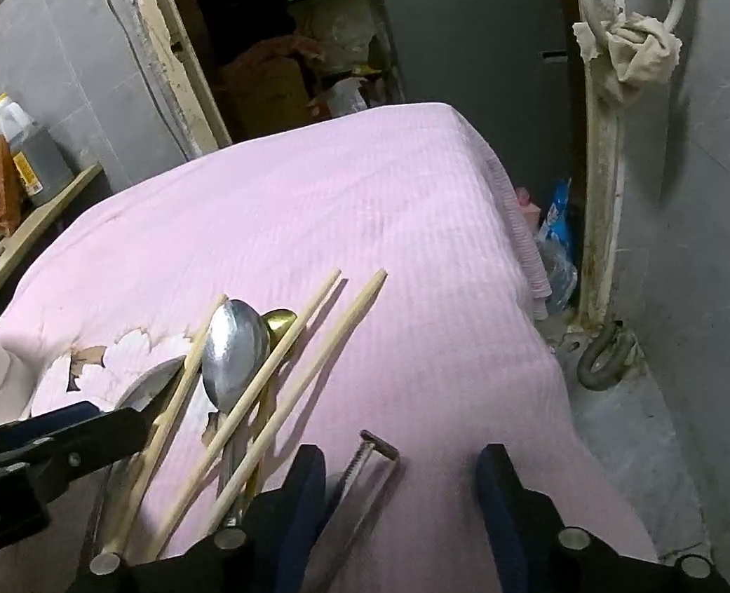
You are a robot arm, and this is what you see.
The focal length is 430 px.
How far off is pixel (280, 112) from pixel (460, 556) in centimeters? A rough figure will do.

Around 159 centimeters.

Estimate how far from the lens pixel (304, 188) is. In centimeters, please. A rough figure will do.

Around 29 centimeters.

Estimate the camera's range to pixel (460, 556). In centimeters, please. A rough figure will do.

Around 10 centimeters.

Distance of pixel (121, 331) from the lens in centimeters? A rough figure will do.

Around 23 centimeters.

Would you say pixel (716, 486) or pixel (280, 112) is farther from the camera?

Pixel (280, 112).

